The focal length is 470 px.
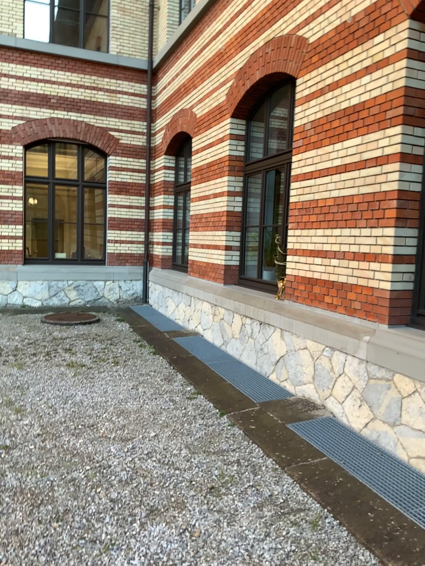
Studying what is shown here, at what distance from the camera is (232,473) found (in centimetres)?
317

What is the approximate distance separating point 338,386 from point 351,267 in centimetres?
106

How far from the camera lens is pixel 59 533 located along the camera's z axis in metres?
2.50

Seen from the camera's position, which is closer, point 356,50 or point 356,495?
point 356,495

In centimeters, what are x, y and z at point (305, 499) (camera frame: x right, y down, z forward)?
(58, 137, 287)

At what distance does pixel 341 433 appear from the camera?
3742 mm

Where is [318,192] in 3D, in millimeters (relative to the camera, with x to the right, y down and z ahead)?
(1042, -822, 4543)

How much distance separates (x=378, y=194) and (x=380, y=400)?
163 cm

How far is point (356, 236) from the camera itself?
4.01 m

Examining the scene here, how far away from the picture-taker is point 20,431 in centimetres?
372

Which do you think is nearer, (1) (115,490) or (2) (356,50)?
(1) (115,490)

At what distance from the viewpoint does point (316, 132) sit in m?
4.56

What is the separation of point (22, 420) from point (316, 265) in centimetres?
302

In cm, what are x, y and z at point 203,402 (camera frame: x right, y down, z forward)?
(-8, 120, 447)

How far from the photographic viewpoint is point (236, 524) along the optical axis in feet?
8.61

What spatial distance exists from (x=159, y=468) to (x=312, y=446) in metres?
1.17

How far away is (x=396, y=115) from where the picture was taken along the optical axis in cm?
357

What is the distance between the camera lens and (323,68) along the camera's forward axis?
4.43m

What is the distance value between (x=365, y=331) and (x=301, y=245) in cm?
133

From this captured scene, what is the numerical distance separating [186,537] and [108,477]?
2.58 ft
